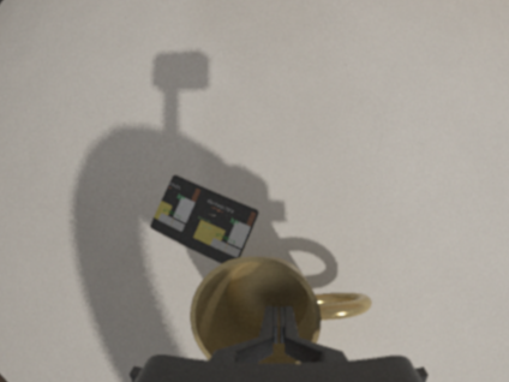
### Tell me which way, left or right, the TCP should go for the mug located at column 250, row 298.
It's left for the mug located at column 250, row 298.

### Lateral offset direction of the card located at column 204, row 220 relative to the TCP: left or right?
Looks like left.

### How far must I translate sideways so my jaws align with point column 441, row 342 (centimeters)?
14.2 cm to the right, more or less.

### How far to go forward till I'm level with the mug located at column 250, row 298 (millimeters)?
83 mm from the fingertips.

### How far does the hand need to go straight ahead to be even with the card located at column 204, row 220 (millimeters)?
About 112 mm.

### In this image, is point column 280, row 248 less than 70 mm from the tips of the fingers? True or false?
False

